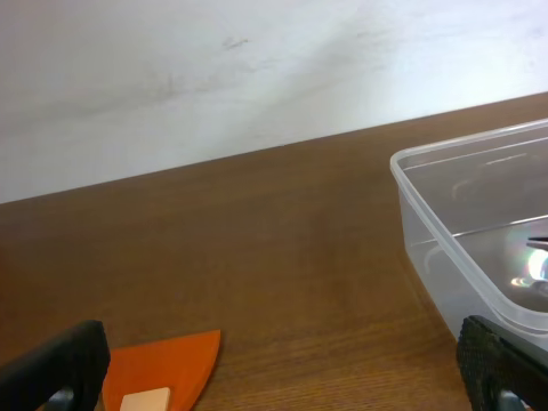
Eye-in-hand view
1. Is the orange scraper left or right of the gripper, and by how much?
Left: 9.4 cm
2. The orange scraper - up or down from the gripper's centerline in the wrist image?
Down
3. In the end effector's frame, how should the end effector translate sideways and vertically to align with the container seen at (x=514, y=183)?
Right: 20.4 cm / down: 5.4 cm
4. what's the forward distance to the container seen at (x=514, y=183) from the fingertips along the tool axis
23.4 cm
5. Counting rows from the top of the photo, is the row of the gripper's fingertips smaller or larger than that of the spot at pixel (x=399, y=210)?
Larger
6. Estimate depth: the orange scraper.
28.6 cm
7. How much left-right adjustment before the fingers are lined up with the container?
Right: 20.4 cm
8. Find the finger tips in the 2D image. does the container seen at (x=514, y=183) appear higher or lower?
Higher
